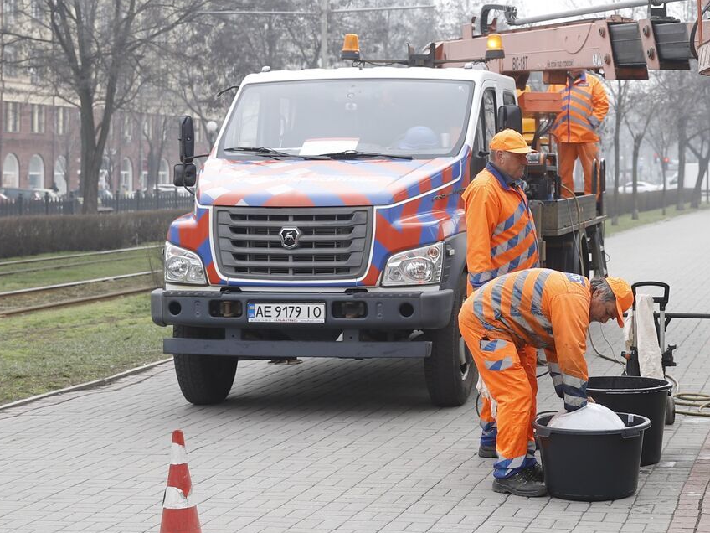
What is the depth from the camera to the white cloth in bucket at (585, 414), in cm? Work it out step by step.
Edges: (546, 425), (624, 425)
Physical size parallel to the image plane ≈ 39.7 cm
Size in pixels = 624 - 546 = 78 px
Focal length ≈ 1510 px
Distance = focal length · physical size / size in pixels = 1510 · 39.7 / 78 = 768.6 cm
